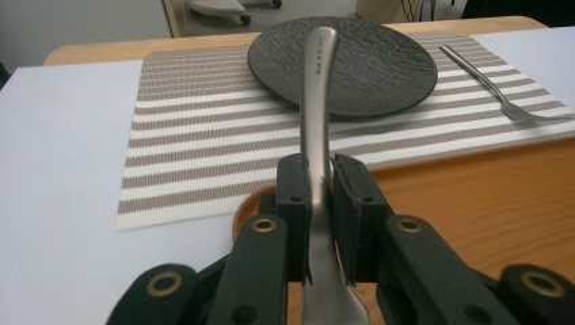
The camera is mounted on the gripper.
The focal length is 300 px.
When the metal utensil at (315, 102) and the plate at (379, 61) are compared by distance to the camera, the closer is the metal utensil.
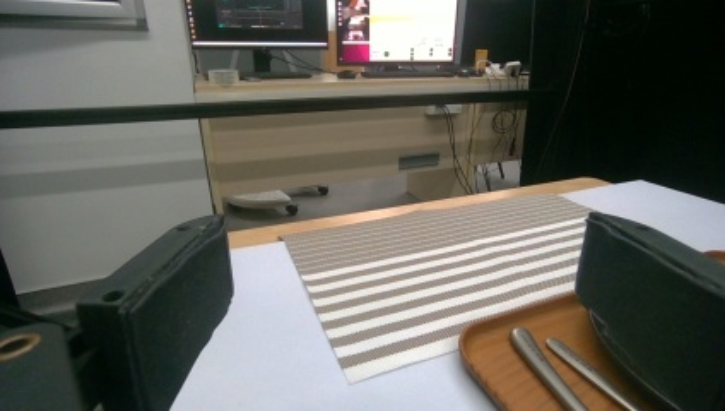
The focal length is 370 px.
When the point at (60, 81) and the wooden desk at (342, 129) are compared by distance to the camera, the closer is the point at (60, 81).
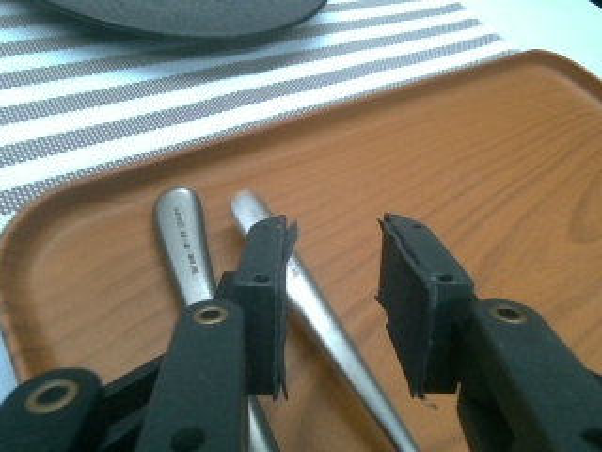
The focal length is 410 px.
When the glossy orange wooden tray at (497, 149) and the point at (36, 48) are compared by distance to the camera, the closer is the point at (36, 48).
